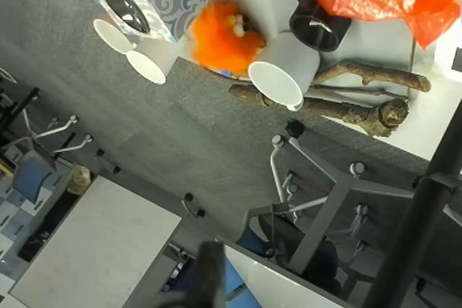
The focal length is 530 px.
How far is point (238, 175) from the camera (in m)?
4.055
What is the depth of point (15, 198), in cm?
572.9
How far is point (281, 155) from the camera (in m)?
3.136
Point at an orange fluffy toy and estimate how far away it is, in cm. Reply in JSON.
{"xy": [227, 48], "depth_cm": 77.2}
